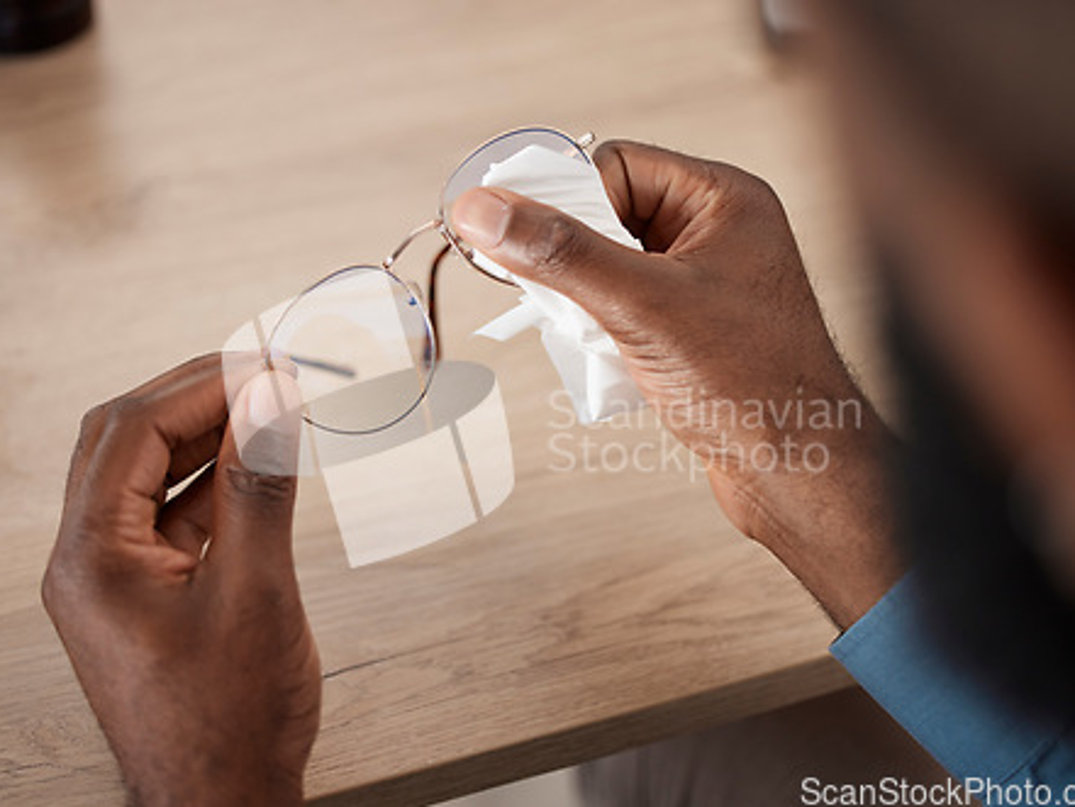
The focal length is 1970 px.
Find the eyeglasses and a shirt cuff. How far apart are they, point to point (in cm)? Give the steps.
Eyeglasses: at (386, 313), depth ≈ 65.2 cm
Shirt cuff: at (937, 691), depth ≈ 59.6 cm
Gap across the image ≈ 20.7 cm
Depth gap = 65.2 − 59.6 = 5.6 cm
Straight-line distance = √(gap across the image² + depth gap²) = √(20.7² + 5.6²) = 21.4 cm
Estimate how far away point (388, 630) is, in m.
0.617
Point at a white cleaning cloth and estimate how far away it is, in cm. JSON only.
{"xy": [552, 308], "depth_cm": 61.2}
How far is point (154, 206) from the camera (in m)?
0.740
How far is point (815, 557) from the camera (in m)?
0.609
